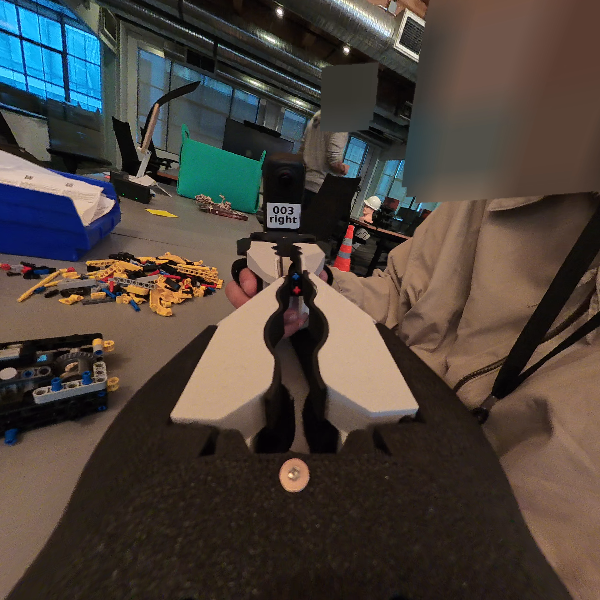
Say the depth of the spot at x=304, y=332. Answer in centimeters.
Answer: Approximately 36.1 centimeters.
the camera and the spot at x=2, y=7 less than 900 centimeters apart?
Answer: Yep.
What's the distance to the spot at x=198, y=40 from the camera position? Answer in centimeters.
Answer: Approximately 433.8 centimeters.
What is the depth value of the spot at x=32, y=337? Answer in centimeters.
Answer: Approximately 24.8 centimeters.
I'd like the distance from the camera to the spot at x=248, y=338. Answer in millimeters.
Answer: Approximately 89 millimeters.
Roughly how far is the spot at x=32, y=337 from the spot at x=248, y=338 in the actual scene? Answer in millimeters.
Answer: Approximately 293 millimeters.
